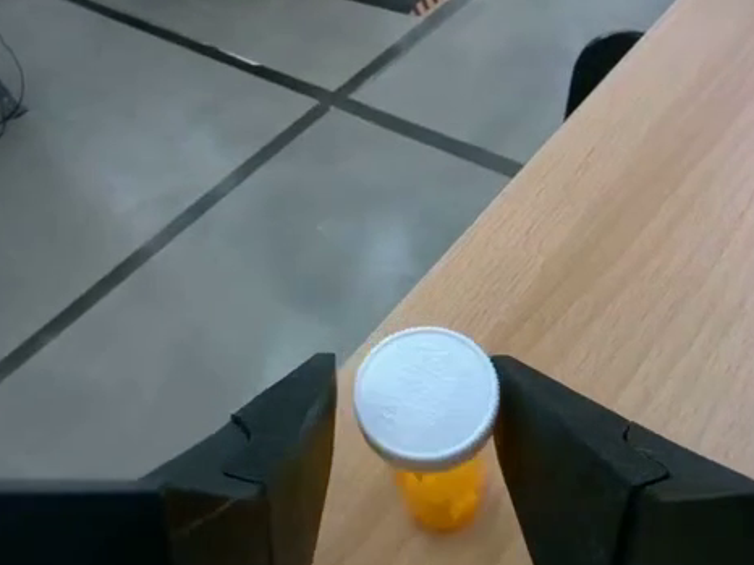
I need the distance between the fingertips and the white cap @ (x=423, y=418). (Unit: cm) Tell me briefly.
Looks like 2.1 centimetres.
